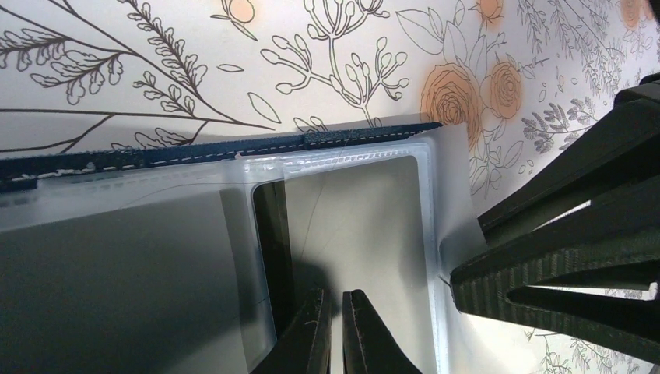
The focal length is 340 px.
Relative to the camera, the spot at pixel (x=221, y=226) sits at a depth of 0.083 metres.
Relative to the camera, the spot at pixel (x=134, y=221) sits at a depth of 0.074 metres.
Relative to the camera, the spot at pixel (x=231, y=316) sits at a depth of 0.086 metres.
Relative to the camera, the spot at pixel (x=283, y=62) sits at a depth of 0.095 metres.
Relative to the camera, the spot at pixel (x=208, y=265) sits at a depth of 0.082 metres.
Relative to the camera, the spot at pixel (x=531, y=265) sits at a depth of 0.090 metres.
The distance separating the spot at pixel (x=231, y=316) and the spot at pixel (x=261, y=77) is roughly 0.063 metres.
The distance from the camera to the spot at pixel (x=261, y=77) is 0.091 metres.
